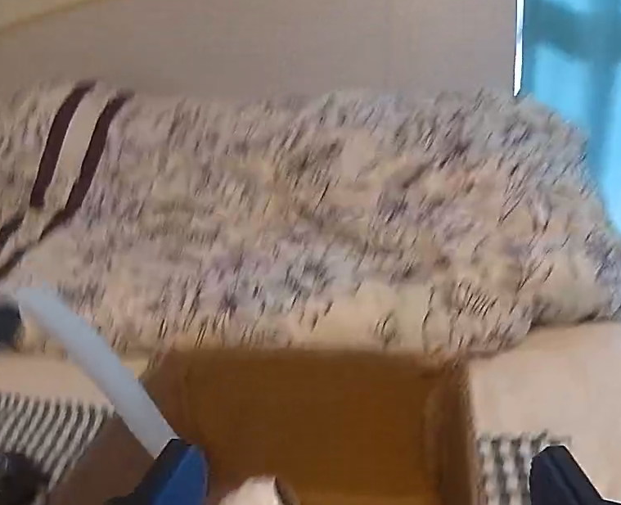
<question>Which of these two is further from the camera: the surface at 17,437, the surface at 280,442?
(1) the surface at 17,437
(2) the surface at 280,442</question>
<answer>1</answer>
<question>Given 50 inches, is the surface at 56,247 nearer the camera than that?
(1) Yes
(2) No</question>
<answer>1</answer>
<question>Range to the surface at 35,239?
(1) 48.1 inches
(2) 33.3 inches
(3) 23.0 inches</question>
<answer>2</answer>
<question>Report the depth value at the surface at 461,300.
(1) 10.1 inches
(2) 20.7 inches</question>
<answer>2</answer>
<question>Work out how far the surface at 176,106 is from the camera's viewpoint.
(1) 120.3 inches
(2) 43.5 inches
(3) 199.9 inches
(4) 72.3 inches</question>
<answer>2</answer>
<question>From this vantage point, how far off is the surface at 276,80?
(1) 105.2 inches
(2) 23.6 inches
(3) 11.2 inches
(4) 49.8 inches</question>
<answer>4</answer>
